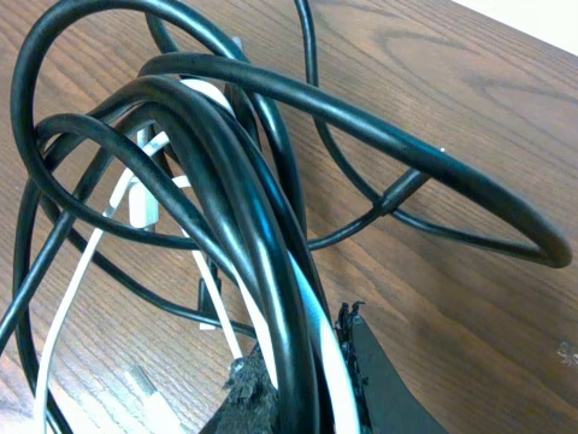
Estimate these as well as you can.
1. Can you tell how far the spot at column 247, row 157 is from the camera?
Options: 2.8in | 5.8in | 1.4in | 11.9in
2.8in
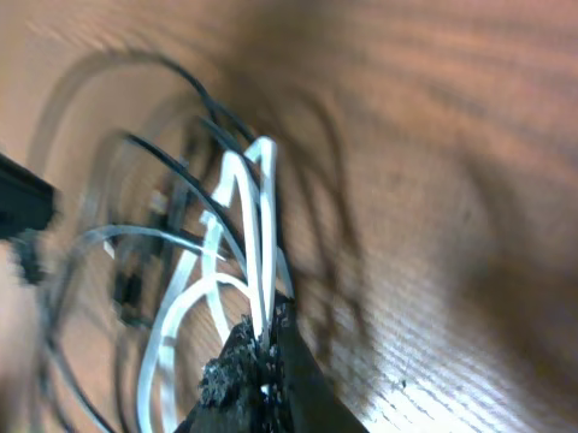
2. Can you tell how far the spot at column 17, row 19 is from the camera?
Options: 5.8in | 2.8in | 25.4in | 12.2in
25.4in
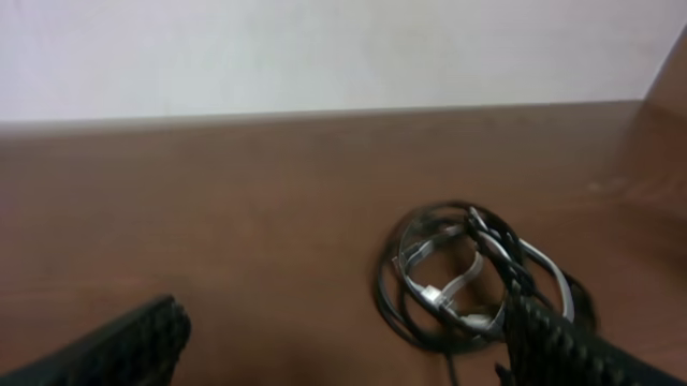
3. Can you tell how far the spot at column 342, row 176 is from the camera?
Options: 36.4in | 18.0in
18.0in
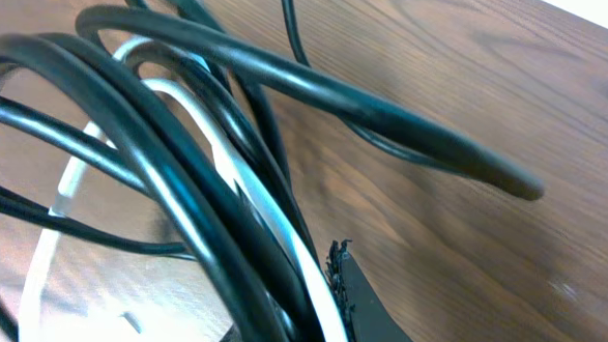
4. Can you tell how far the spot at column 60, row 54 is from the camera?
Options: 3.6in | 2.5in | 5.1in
2.5in
